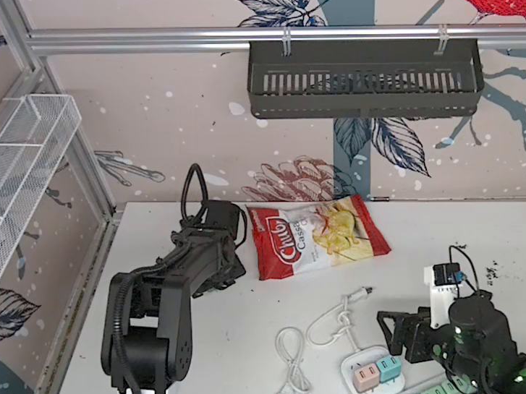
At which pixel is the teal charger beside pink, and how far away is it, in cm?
(388, 368), 88.6 cm
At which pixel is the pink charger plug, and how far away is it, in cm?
(365, 379), 87.5 cm
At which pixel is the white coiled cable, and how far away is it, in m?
(290, 342), 1.001 m
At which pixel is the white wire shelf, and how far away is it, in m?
(32, 139), 0.920 m
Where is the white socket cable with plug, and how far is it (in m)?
(364, 291), 1.046 m
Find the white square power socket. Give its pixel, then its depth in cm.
(383, 392), 90.3 cm
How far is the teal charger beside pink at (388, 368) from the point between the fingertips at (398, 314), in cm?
10.4
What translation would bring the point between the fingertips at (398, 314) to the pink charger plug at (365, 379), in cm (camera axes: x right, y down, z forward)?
-5.1, 11.3, 2.8
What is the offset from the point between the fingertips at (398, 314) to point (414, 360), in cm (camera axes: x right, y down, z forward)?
1.1, 5.5, -9.4
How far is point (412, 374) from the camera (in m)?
0.96
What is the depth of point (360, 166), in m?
1.21
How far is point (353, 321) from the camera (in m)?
1.02
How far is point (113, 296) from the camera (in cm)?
62.9
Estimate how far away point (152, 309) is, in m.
0.66
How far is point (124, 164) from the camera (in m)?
1.19
